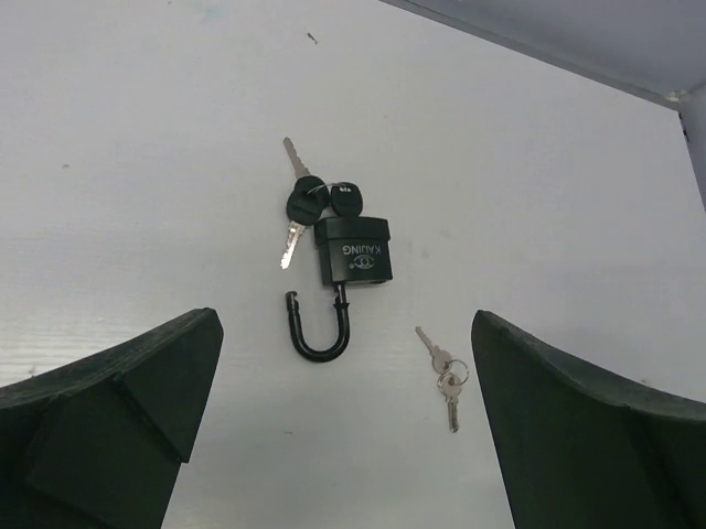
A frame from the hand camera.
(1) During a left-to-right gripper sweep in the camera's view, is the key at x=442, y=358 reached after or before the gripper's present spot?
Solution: after
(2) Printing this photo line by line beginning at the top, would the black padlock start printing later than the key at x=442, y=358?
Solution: no
